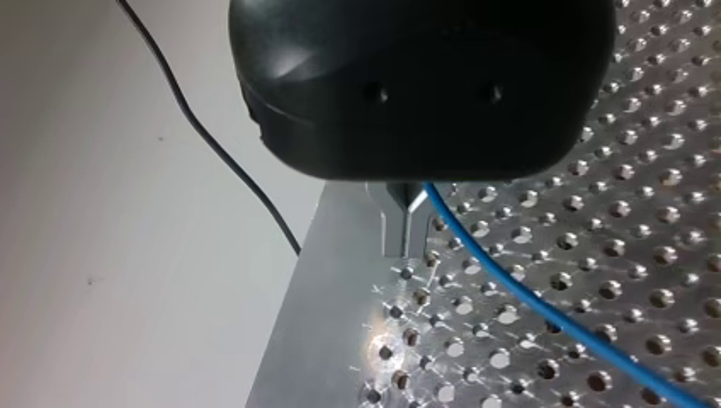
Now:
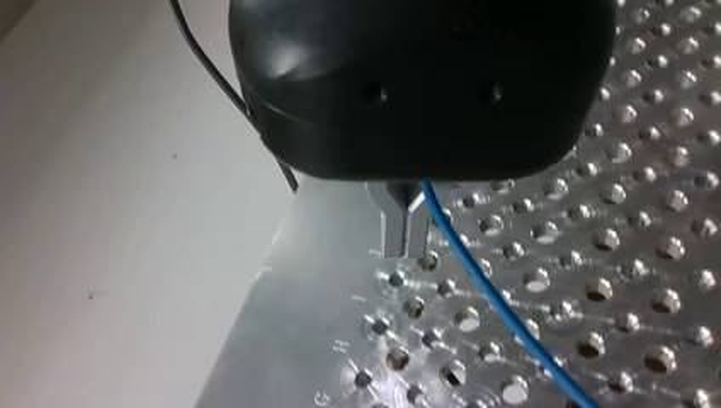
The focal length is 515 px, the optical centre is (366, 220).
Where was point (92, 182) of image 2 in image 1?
[80, 167]
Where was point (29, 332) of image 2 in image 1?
[31, 318]
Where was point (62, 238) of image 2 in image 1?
[54, 224]
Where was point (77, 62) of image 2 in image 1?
[53, 39]
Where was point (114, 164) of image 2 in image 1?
[101, 147]
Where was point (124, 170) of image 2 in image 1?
[111, 154]
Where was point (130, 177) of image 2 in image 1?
[117, 161]
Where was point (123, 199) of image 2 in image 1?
[112, 184]
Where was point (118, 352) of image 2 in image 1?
[120, 335]
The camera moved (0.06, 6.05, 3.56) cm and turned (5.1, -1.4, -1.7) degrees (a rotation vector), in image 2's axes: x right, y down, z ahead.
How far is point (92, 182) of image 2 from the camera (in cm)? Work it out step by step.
In image 1: (80, 167)
Lens distortion: small
Without the rotation = (80, 167) rotated by (-5.1, 1.4, 1.7) degrees = (99, 205)
Disparity in y = 205 − 182 = 23 px
Pixels from centre = 205 − 220 = -15 px
Depth = (focal length × move down − pixels from centre × move ahead) ÷ disparity = (515 × 6.05 − (-15) × 3.56) ÷ 23 = (3115.75 − (-53.4)) ÷ 23 = 3169.15 ÷ 23 = 137.8 cm
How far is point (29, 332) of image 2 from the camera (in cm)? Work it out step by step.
In image 1: (31, 318)
Lens distortion: small
Without the rotation = (31, 318) rotated by (-5.1, 1.4, 1.7) degrees = (39, 355)
Disparity in y = 355 − 332 = 23 px
Pixels from centre = 355 − 220 = 135 px
Depth = (focal length × move down − pixels from centre × move ahead) ÷ disparity = (515 × 6.05 − 135 × 3.56) ÷ 23 = (3115.75 − 480.6) ÷ 23 = 2635.15 ÷ 23 = 114.6 cm
